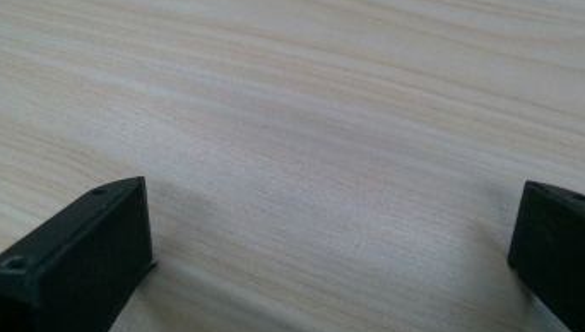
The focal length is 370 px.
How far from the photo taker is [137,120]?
0.388 ft

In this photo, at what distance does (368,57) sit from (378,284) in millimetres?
76

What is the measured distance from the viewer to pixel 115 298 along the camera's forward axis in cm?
6.6

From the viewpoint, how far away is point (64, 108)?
4.75 inches

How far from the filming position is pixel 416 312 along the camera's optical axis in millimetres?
94

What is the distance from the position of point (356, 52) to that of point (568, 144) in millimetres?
73

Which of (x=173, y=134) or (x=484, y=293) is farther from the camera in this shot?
(x=173, y=134)

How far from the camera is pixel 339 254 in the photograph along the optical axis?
0.101m

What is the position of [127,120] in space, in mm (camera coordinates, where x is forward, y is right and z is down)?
(118, -53, -15)

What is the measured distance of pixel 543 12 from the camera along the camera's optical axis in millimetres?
137

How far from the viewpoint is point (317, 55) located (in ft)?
0.424

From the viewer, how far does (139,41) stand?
0.133 metres

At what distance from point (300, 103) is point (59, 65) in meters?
0.085

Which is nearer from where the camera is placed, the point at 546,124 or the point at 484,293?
the point at 484,293

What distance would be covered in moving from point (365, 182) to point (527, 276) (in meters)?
0.046

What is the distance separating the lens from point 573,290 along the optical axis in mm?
72

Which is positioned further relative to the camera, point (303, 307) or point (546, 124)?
point (546, 124)

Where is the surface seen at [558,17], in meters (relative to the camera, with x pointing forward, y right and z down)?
(0.136, 0.098, -0.055)

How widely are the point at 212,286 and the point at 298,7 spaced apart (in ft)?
0.338

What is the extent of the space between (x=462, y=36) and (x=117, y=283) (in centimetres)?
13.2

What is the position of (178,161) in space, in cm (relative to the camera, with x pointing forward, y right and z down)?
(11.2, -3.4, -0.1)
